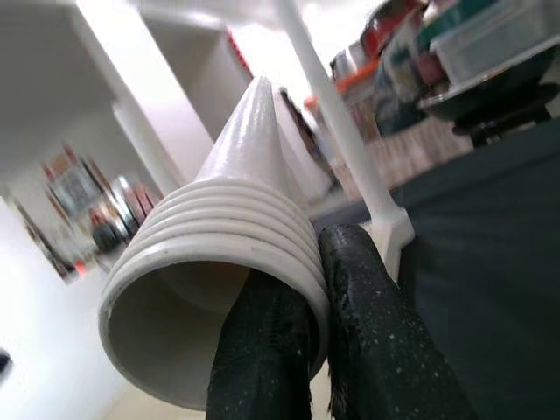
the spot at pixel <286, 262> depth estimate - 6 cm
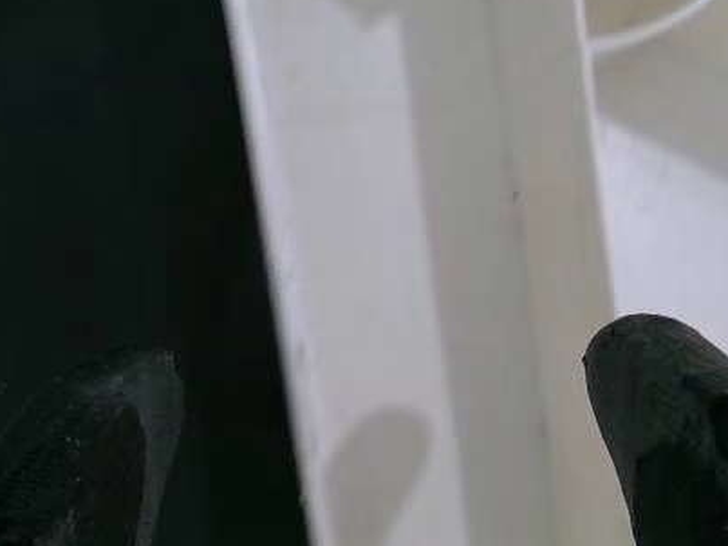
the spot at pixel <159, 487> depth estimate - 9 cm
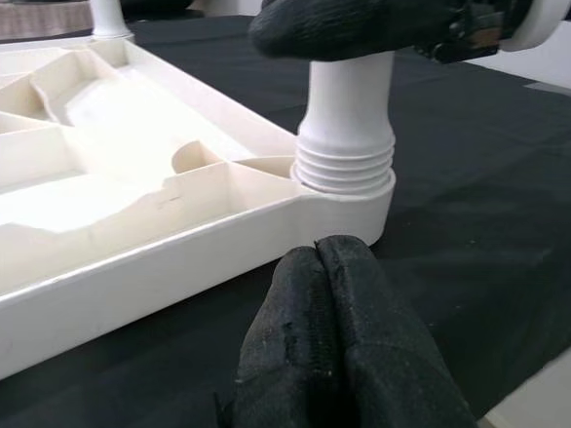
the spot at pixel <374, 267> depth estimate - 8 cm
